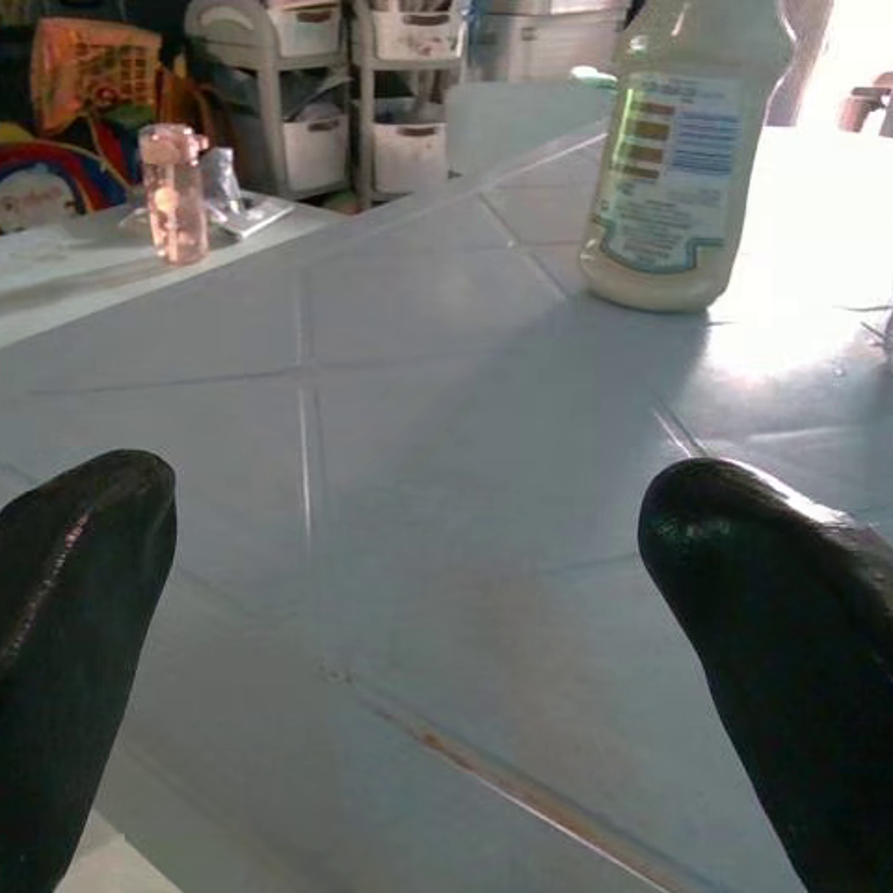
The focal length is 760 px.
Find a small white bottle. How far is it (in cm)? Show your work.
Location: (700, 64)
Endpoints: (609, 134), (751, 163)
Apparent span = √((751 - 609)² + (163 - 134)²) = 145 px
Real span ≈ 5.1 cm
Distance from the camera = focal length · real span / apparent span = 760 · 5.1 / 145 = 26.7 cm
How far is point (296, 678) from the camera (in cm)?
14.6
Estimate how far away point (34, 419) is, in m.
0.223
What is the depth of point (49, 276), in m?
1.000
